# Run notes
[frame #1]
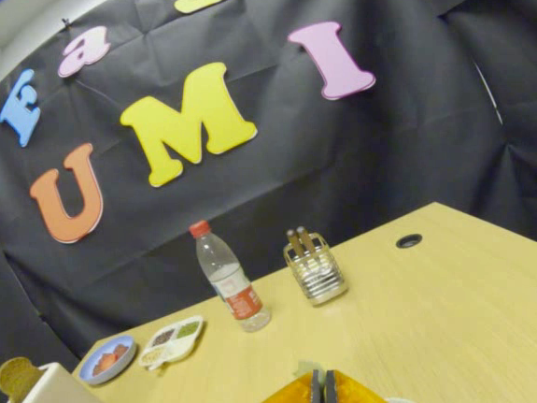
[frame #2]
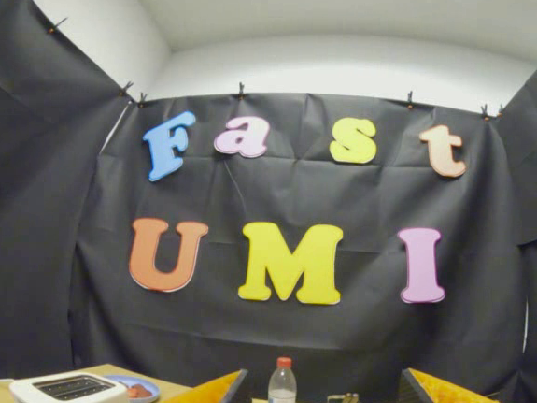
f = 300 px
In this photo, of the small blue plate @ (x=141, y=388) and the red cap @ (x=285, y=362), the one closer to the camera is the red cap.
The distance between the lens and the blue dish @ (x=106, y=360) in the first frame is 0.58 m.
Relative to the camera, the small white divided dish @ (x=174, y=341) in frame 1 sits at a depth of 0.58 m.
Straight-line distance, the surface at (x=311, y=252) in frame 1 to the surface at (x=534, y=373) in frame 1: 0.39 m.
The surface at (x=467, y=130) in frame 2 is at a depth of 1.15 m.
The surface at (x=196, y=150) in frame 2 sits 1.32 m from the camera.
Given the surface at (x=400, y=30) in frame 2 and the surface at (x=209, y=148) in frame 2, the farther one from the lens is the surface at (x=400, y=30) in frame 2.
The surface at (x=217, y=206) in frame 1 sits 0.89 m from the camera.
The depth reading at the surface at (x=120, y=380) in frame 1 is 0.50 m.
